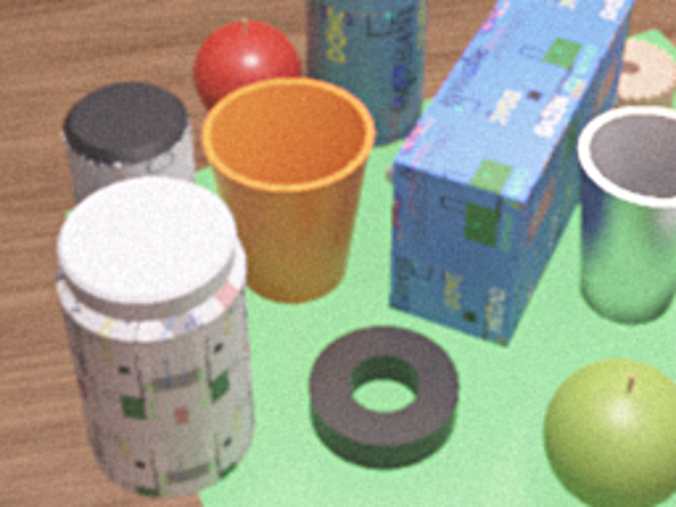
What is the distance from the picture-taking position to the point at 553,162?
24.61 inches

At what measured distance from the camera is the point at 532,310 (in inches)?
26.79

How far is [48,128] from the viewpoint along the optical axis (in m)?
0.779

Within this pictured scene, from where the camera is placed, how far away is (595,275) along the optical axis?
658mm

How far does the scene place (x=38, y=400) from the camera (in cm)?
64.5

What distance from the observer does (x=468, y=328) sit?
26.16 inches

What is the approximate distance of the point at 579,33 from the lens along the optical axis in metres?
0.675

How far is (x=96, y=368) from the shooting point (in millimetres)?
547

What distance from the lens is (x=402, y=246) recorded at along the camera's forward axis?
2.119 ft
